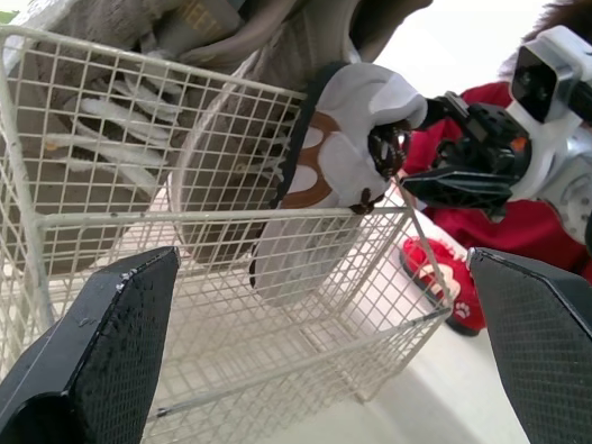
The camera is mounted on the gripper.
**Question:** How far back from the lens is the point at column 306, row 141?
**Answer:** Around 25.6 cm.

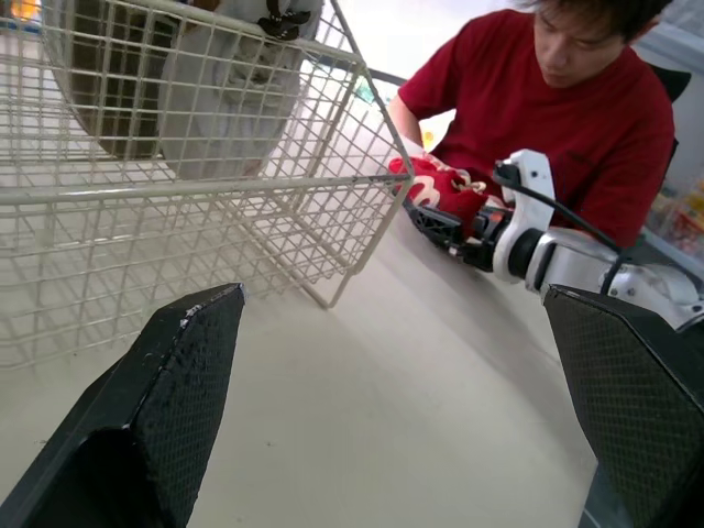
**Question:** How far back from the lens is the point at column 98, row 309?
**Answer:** Around 20.5 cm.

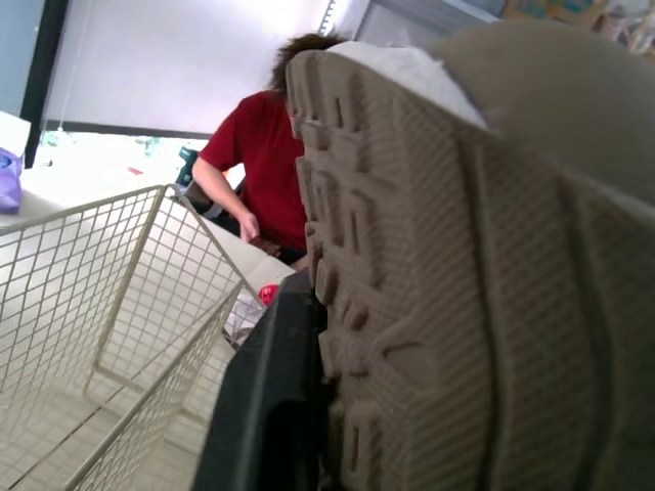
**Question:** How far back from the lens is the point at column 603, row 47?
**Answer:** Around 6.2 cm.

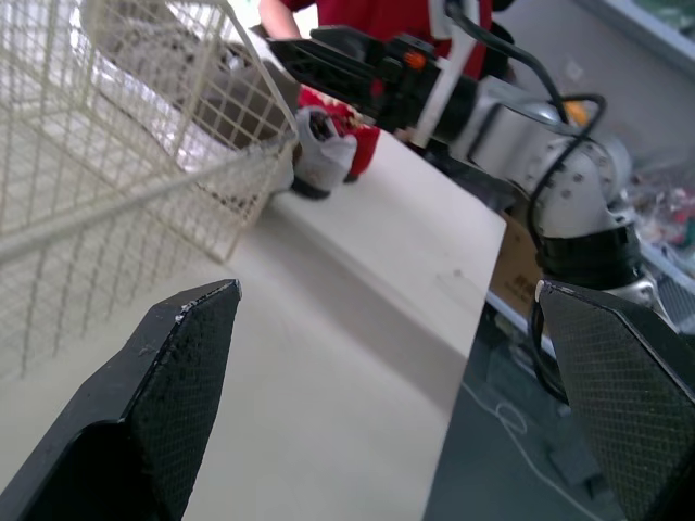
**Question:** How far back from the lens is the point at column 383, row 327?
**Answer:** Around 32.6 cm.

